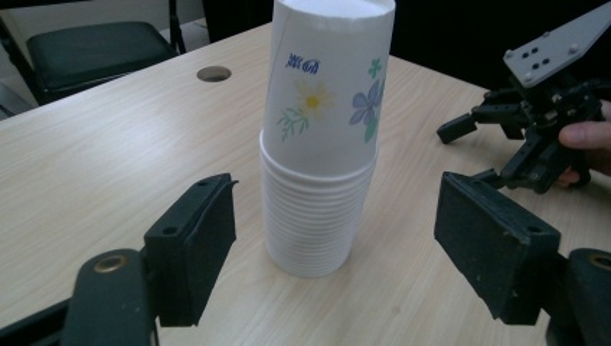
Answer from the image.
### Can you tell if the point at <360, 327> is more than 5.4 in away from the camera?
yes

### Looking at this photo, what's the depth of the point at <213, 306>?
Roughly 220 mm from the viewpoint.

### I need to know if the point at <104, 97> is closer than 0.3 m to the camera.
no

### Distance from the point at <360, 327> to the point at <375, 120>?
Somewhere around 146 mm.

